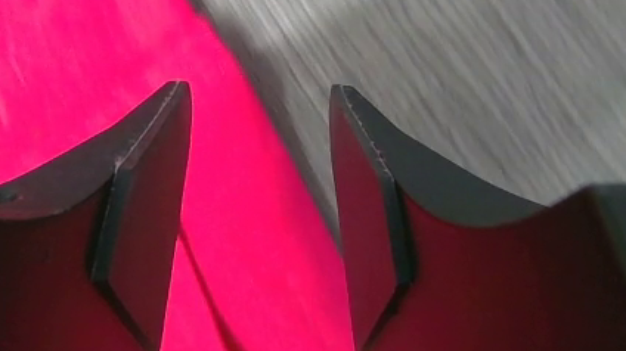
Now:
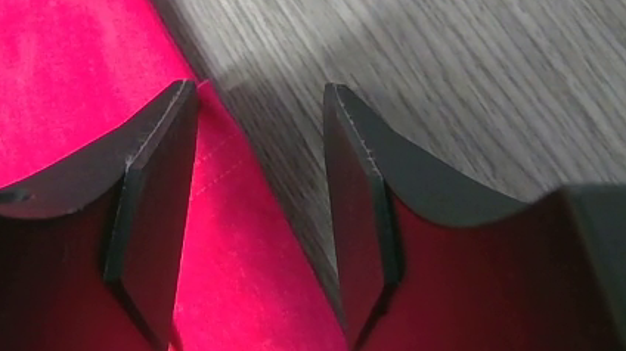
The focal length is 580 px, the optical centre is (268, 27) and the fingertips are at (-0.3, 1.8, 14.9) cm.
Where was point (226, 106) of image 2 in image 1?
[228, 45]
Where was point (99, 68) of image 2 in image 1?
[112, 10]
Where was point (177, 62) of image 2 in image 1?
[183, 5]
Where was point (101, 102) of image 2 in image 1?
[113, 39]
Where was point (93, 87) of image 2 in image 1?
[106, 27]
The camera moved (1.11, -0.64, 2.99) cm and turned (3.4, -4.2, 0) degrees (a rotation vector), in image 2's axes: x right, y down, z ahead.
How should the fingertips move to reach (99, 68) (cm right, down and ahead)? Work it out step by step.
Match in image 1: (112, 10)
Lens distortion: small
Corrected for the turn = (112, 10) rotated by (-3.4, 4.2, 0) degrees = (157, 44)
Parallax in x = 157 − 99 = 58 px
Pixels from centre = 157 − 268 = -111 px
Depth = (focal length × move right − pixels from centre × move ahead) / parallax = (580 × 1.11 − (-111) × 2.99) / 58 = (643.8 − (-331.89)) / 58 = 975.69 / 58 = 16.8 cm
Right of the camera = (x − centre x) × depth / focal length = (99 − 268) × 16.8 / 580 = -4.9 cm
Down from the camera = (y − centre y) × depth / focal length = (68 − 27) × 16.8 / 580 = 1.2 cm
Offset = (right, down, depth) − fingertips = (-4.9, 1.2, 16.8) − (-0.3, 1.8, 14.9) = (-4.6, -0.6, 1.9) cm
If I closed now, would that point be between the fingertips? no
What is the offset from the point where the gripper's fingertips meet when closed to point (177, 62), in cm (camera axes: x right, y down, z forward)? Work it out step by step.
Match in image 1: (183, 5)
Lens distortion: small
Corrected for the turn = (183, 5) rotated by (-3.4, 4.2, 0) degrees = (226, 39)
Parallax in x = 226 − 177 = 49 px
Pixels from centre = 226 − 268 = -42 px
Depth = (focal length × move right − pixels from centre × move ahead) / parallax = (580 × 1.11 − (-42) × 2.99) / 49 = (643.8 − (-125.58)) / 49 = 769.38 / 49 = 15.7 cm
Right of the camera = (x − centre x) × depth / focal length = (177 − 268) × 15.7 / 580 = -2.5 cm
Down from the camera = (y − centre y) × depth / focal length = (62 − 27) × 15.7 / 580 = 0.9 cm
Offset = (right, down, depth) − fingertips = (-2.5, 0.9, 15.7) − (-0.3, 1.8, 14.9) = (-2.2, -0.9, 0.8) cm
If I closed now, would that point be between the fingertips? maybe
